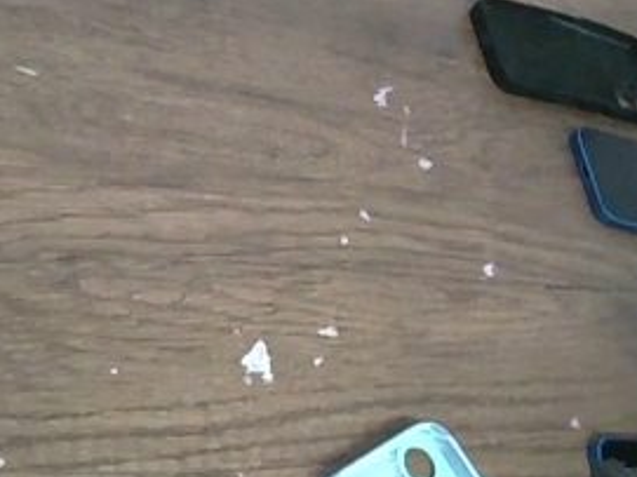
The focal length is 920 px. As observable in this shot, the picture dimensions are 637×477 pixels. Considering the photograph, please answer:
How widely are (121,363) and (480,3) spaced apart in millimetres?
373

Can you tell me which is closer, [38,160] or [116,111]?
[38,160]

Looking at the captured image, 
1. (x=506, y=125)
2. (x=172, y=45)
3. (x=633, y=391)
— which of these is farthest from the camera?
(x=506, y=125)

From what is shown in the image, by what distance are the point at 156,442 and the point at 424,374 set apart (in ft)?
0.475

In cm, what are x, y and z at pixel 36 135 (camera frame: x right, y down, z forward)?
(-12.4, -4.6, 39.3)

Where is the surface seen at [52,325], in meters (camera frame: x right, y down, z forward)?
(-0.105, 0.035, 0.354)

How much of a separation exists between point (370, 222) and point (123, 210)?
0.444 ft

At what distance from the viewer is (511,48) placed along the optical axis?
61.0 cm

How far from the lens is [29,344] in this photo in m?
0.345

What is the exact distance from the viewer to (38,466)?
0.325 metres

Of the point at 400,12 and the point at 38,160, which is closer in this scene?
the point at 38,160

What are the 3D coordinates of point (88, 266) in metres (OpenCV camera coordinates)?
(-0.096, 0.012, 0.375)

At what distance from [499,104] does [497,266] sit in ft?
0.405

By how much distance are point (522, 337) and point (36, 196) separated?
0.259m

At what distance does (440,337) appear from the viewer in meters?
0.465

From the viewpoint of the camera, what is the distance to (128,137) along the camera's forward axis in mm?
420

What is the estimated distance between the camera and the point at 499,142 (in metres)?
0.567

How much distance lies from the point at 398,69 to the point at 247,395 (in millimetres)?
244

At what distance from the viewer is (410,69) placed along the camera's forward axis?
0.557 meters

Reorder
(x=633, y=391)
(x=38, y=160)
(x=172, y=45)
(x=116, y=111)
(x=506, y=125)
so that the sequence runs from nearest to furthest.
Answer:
(x=38, y=160) < (x=116, y=111) < (x=172, y=45) < (x=633, y=391) < (x=506, y=125)

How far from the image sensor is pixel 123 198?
40.2cm

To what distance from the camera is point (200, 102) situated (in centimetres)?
45.5
